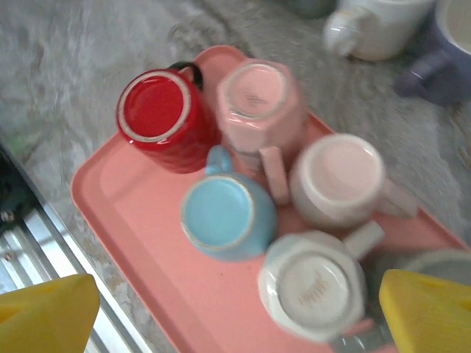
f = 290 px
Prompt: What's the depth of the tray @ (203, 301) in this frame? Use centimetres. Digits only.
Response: 29.6

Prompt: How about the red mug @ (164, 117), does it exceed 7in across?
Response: Nope

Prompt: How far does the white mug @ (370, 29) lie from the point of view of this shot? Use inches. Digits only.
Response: 10.5

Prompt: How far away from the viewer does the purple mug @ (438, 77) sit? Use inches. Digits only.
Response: 10.0

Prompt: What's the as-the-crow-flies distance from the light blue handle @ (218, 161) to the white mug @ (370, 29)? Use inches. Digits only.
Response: 7.5

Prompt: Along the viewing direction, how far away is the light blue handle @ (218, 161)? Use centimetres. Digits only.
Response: 24.3

